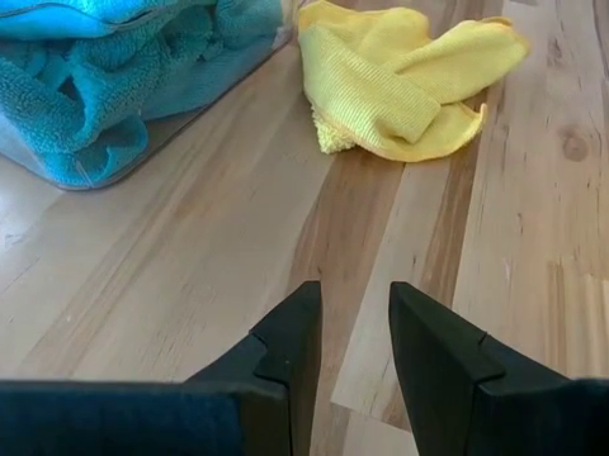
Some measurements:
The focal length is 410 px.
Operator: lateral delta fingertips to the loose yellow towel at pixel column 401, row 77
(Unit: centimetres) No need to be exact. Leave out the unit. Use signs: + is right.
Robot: 4
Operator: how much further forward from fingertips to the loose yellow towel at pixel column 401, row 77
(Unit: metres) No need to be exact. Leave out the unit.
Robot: 0.18
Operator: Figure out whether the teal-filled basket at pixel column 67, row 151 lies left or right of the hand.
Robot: left
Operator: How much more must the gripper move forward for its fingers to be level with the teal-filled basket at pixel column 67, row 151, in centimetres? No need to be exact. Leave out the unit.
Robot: 11
